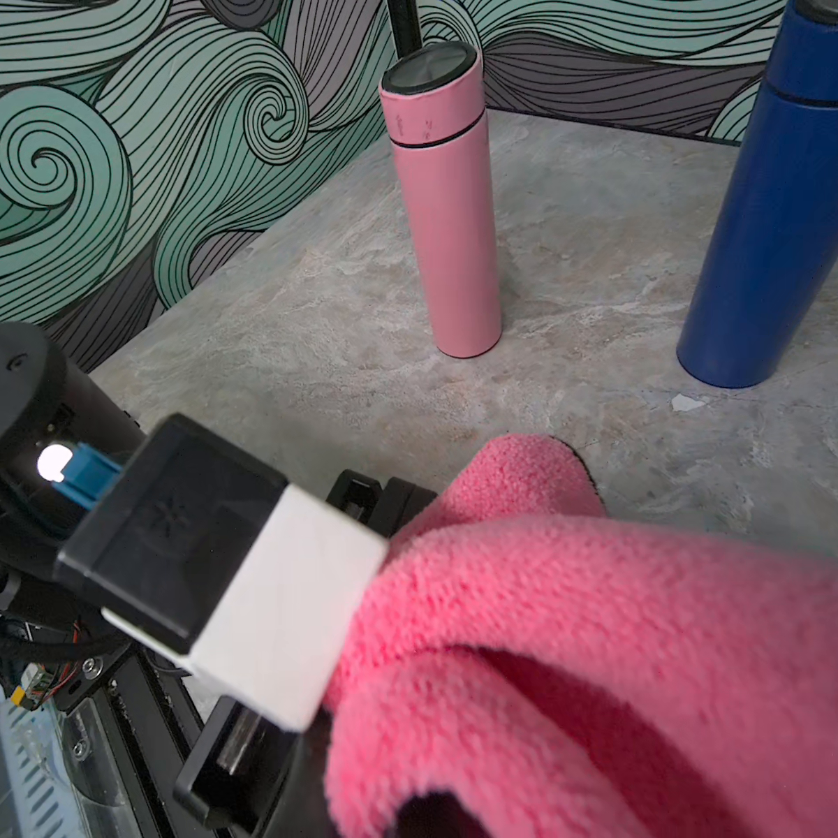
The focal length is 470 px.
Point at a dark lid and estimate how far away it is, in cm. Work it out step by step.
Position in the image: (445, 59)
Edges: (385, 89), (472, 48)
Span in pixels = √((472 - 385)² + (89 - 48)²) = 96 px
True span ≈ 5.6 cm
Distance from the camera = focal length × true span / span in pixels = 470 × 5.6 / 96 = 27.4 cm
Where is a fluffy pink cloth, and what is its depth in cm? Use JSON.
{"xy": [603, 676], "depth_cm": 5.9}
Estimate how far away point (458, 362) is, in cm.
44.7
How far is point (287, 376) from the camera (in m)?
0.505
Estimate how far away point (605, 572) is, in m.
0.061
